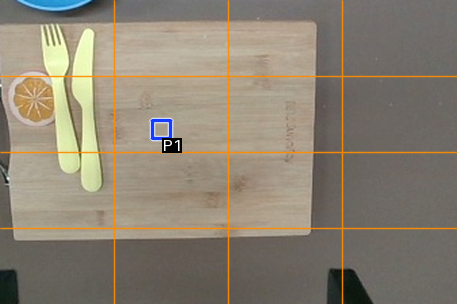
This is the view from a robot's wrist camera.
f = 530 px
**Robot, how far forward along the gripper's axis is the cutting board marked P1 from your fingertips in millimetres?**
392 millimeters

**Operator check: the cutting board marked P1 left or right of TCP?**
left

